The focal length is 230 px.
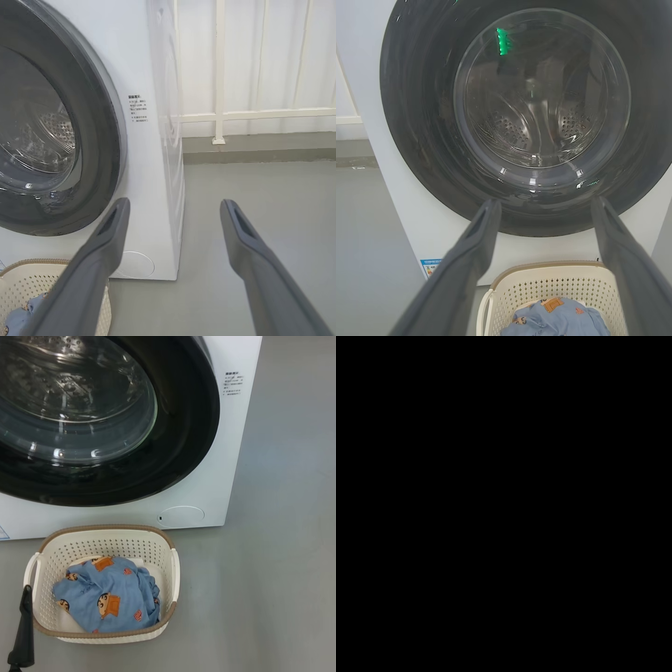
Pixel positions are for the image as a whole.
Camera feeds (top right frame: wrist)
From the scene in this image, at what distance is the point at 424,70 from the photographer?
1.131ft

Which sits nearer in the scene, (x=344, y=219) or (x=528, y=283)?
(x=528, y=283)

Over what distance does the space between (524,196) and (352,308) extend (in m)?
0.508

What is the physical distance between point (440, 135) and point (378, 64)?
128 millimetres

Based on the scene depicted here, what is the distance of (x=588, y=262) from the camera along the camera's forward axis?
48.3 cm

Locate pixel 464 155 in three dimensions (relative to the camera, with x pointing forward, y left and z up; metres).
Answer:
(0.426, 0.067, 0.022)

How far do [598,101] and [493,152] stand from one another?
0.213 metres

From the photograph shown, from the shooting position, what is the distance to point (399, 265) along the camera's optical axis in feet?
2.346

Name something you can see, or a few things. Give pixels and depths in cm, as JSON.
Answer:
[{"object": "door", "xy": [655, 93], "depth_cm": 31.9}, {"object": "basket", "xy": [553, 284], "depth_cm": 51.5}]

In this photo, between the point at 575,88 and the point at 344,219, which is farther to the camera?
the point at 344,219

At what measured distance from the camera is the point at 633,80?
0.324 metres

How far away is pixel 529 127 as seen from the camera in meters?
0.447

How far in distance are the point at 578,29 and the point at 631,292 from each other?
0.352 m

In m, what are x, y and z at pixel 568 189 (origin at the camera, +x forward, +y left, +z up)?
(0.443, -0.124, -0.042)

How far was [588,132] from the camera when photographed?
17.03 inches

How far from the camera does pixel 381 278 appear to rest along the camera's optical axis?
0.685 metres

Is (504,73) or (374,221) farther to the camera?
(374,221)

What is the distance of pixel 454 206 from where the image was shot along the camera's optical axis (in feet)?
1.472
